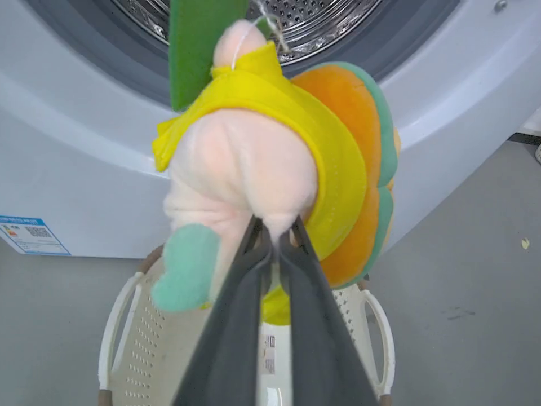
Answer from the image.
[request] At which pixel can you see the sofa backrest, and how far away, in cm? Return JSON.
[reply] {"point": null, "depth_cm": null}
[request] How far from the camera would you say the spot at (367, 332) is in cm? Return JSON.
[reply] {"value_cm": 35.3}
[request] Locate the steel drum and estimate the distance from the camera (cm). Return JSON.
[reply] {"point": [319, 22], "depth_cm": 28.6}
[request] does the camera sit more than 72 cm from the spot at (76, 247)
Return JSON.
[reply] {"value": false}
